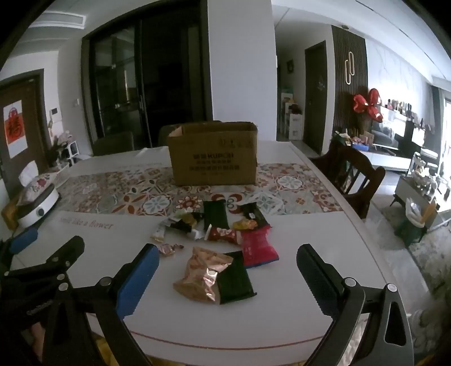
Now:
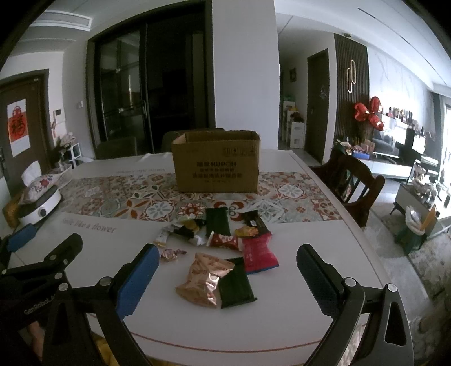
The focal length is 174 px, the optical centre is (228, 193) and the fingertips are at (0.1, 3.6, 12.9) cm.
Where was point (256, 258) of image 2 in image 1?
[255, 252]
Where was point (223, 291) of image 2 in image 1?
[222, 286]
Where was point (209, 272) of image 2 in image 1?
[206, 267]
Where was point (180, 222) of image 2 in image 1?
[177, 216]
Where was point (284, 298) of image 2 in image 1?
[285, 293]
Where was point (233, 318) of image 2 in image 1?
[232, 314]
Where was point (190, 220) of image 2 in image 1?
[188, 214]
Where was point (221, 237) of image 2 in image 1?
[219, 230]
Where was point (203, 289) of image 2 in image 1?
[201, 285]
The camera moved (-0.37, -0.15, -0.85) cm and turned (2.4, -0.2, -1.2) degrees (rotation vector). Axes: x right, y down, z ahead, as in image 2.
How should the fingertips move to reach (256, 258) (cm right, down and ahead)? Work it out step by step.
Same point in image 1: (255, 252)
Lens distortion: small
Without the rotation = (255, 252) rotated by (-2.4, 0.2, 1.2) degrees = (255, 261)
Disparity in y = 261 - 258 = 3 px, too small to triangulate
Estimated depth ~ 26.7 cm
Right of the camera ~ 4.6 cm
Down from the camera ~ 10.5 cm
Offset = (right, down, depth) - fingertips = (4.6, 10.5, 26.7) - (0.1, 3.6, 12.9) = (4.5, 6.9, 13.8) cm
If I closed now, would that point be between the fingertips? no
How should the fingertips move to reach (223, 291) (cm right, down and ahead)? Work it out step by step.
Same point in image 1: (222, 286)
Lens distortion: too large to triangulate
Estimated depth ~ 22.5 cm
Right of the camera ~ -0.7 cm
Down from the camera ~ 14.2 cm
Offset = (right, down, depth) - fingertips = (-0.7, 14.2, 22.5) - (0.1, 3.6, 12.9) = (-0.8, 10.6, 9.6) cm
If I closed now, would that point be between the fingertips? no
